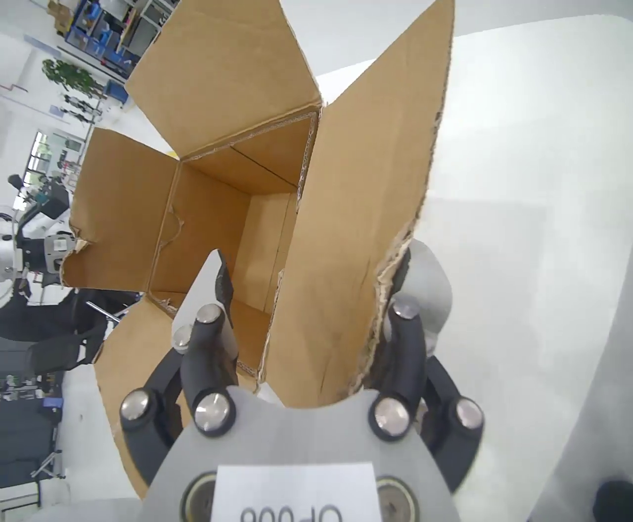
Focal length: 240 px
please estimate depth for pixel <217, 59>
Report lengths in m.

I'd say 0.215 m.

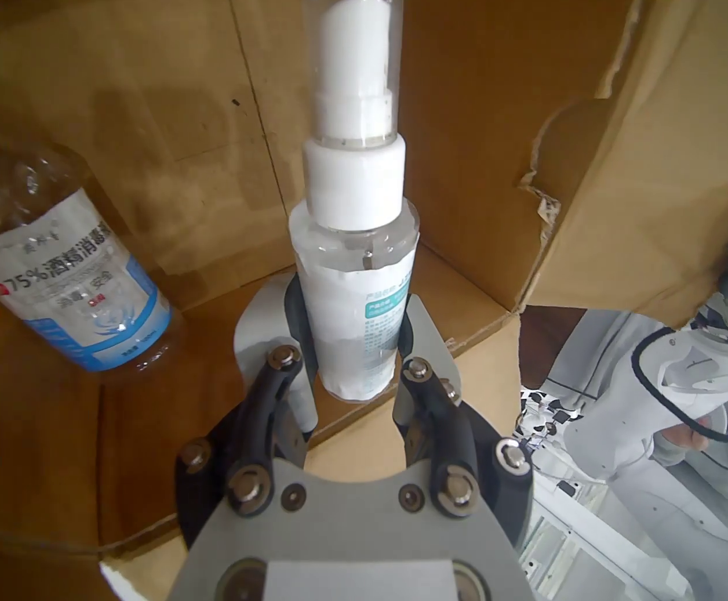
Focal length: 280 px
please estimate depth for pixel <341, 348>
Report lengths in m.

I'd say 0.106 m.

